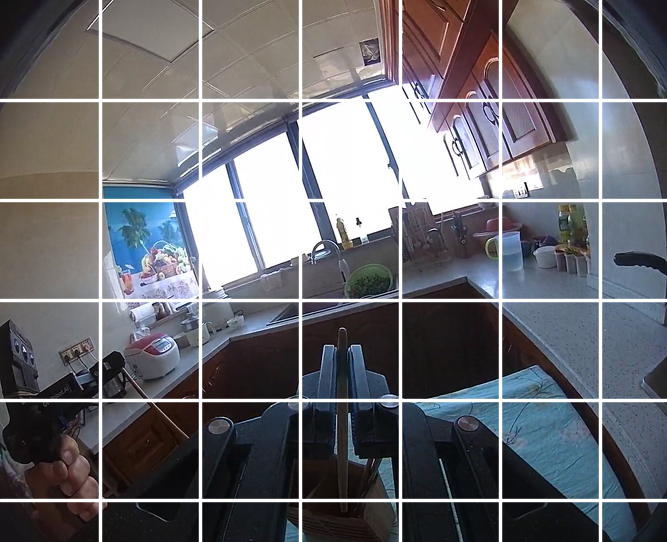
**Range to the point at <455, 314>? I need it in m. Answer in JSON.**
{"value_m": 1.133}

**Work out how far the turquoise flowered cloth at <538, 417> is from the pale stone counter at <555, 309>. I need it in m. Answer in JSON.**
{"value_m": 0.349}

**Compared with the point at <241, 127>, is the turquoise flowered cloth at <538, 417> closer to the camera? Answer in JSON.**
{"value": true}

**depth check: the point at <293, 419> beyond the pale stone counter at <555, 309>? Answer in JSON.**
{"value": false}

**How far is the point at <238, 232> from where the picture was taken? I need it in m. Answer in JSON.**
{"value_m": 2.163}

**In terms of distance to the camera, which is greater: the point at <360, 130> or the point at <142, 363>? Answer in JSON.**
{"value": "point at <360, 130>"}

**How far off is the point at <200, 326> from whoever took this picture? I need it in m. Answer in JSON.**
{"value_m": 1.468}

